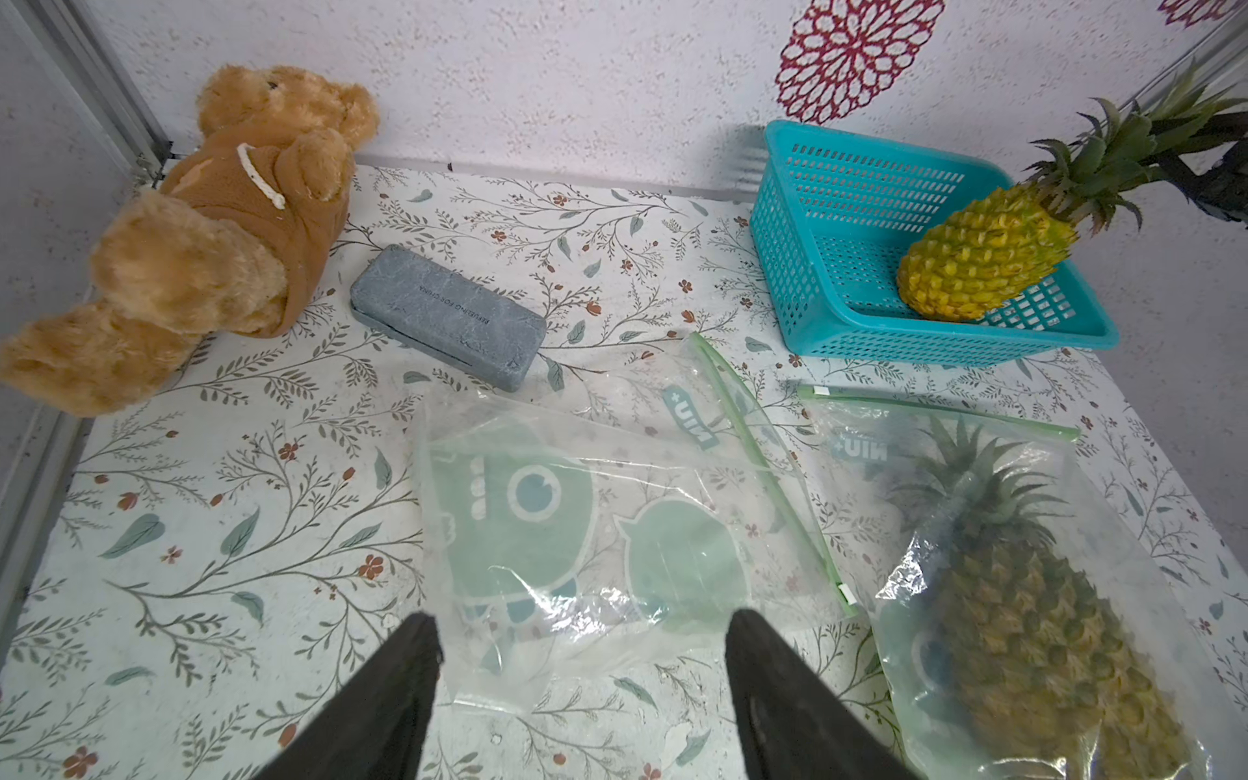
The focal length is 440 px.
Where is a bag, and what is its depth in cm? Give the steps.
Position in the image: (604, 537)
Edges: (427, 562), (804, 483)
Apparent size = √((804 - 427)² + (562 - 483)²) = 385 px
True size ≈ 32.9 cm
Depth = focal length × true size / apparent size = 440 × 32.9 / 385 = 37.6 cm
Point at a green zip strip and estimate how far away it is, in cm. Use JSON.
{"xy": [708, 350], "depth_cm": 45.2}
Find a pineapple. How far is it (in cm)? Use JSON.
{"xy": [1059, 694], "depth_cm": 27.3}
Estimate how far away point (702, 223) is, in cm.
53.6
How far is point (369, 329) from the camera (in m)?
0.39
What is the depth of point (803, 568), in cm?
37.0
